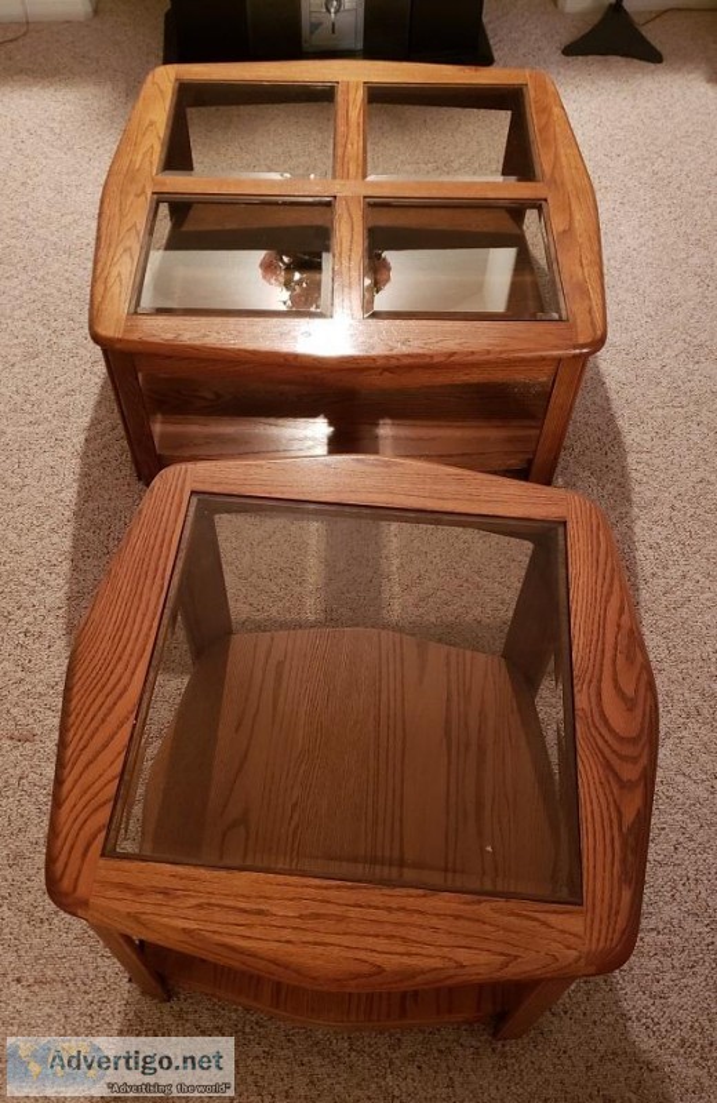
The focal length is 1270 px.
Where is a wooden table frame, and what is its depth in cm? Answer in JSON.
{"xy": [328, 916], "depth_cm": 117.3}
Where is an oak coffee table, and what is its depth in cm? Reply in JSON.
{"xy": [357, 742], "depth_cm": 140.0}
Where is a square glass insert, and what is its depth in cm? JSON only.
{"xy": [361, 701], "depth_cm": 143.7}
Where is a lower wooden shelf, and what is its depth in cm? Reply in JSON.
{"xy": [349, 421], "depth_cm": 197.3}
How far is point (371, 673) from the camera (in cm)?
146.4
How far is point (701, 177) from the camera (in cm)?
254.4
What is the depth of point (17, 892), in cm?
156.4
